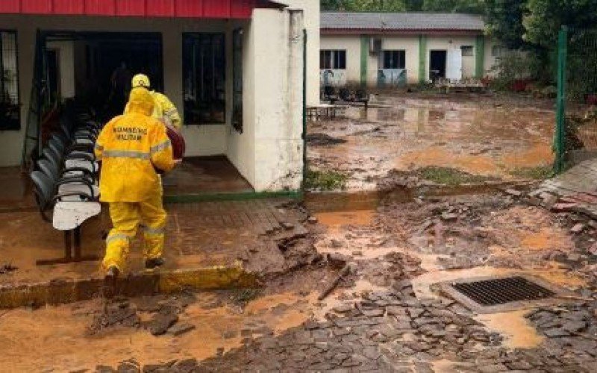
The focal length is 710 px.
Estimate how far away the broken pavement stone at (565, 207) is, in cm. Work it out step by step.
Edges: (550, 207), (576, 207)
Real size ≈ 35.8 cm
Size in pixels = 576 − 550 = 26 px
Distance from the camera = focal length × real size ÷ size in pixels = 710 × 35.8 ÷ 26 = 977.6 cm
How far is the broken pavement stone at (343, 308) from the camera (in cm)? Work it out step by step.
Edges: (333, 308), (353, 307)
Real size ≈ 18.4 cm
Size in pixels = √((353 − 333)² + (308 − 307)²) = 20 px
Distance from the camera = focal length × real size ÷ size in pixels = 710 × 18.4 ÷ 20 = 653.2 cm
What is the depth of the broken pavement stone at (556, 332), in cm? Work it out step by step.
Edges: (543, 333), (569, 332)
Real size ≈ 21.8 cm
Size in pixels = √((569 − 543)² + (333 − 332)²) = 26 px
Distance from the camera = focal length × real size ÷ size in pixels = 710 × 21.8 ÷ 26 = 595.3 cm
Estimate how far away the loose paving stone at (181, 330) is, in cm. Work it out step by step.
Edges: (168, 333), (193, 325)
Real size ≈ 22.9 cm
Size in pixels = √((193 − 168)² + (333 − 325)²) = 26 px
Distance from the camera = focal length × real size ÷ size in pixels = 710 × 22.9 ÷ 26 = 625.3 cm
